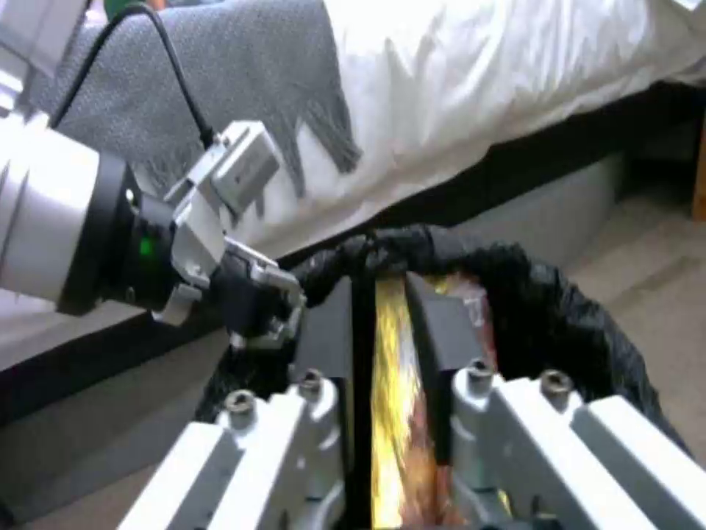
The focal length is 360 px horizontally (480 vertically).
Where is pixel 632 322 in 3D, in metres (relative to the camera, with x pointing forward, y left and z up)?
(0.730, -0.570, -0.095)

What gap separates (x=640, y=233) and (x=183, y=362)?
1189 mm

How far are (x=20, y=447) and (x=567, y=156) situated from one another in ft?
3.826

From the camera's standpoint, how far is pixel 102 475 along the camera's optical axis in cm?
65.6

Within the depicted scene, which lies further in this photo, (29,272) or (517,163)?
(517,163)

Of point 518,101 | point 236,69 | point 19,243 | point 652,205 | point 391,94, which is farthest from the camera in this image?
point 652,205

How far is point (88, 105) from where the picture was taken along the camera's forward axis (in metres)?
0.423

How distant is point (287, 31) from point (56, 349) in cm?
46.5

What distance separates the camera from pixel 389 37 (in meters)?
0.566

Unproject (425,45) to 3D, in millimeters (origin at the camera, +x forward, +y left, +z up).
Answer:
(591, -119, 264)

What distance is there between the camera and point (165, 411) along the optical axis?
657 mm

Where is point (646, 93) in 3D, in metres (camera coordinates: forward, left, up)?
(0.936, -0.767, 0.326)

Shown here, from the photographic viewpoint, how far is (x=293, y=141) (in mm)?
525

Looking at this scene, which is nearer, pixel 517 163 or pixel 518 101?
pixel 518 101

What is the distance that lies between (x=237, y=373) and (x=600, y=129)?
995 mm

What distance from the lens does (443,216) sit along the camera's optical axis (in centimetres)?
73.1

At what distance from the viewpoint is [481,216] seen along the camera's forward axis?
2.542 feet

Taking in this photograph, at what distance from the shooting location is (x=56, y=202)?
164mm

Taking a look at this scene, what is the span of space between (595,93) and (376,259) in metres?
0.786

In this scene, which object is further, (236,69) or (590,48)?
(590,48)

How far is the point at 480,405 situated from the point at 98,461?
782mm

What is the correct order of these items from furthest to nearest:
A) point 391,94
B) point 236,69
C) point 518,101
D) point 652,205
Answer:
point 652,205
point 518,101
point 391,94
point 236,69

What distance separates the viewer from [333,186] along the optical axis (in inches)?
21.96
